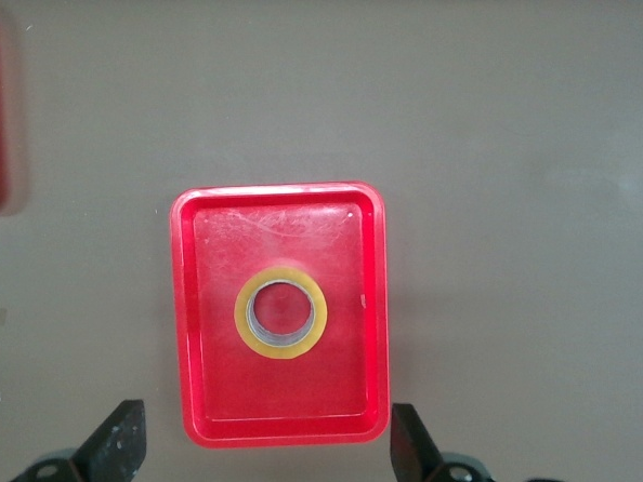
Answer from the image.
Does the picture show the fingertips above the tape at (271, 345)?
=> No.
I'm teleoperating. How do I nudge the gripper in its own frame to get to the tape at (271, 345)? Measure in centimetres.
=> You'd move 2.0 cm to the left, 8.2 cm down and 33.8 cm forward.
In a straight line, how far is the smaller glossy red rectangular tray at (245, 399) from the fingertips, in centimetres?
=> Around 42.2 cm, I'd say.
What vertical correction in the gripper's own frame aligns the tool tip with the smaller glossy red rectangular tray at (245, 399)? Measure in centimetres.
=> Shift 17.1 cm down.
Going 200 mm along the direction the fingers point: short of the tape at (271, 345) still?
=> Yes
